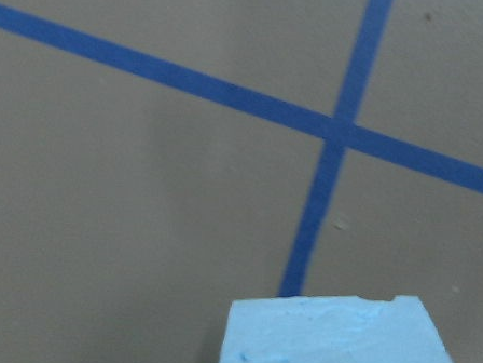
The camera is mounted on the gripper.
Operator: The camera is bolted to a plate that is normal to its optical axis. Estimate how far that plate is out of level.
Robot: roughly 11°
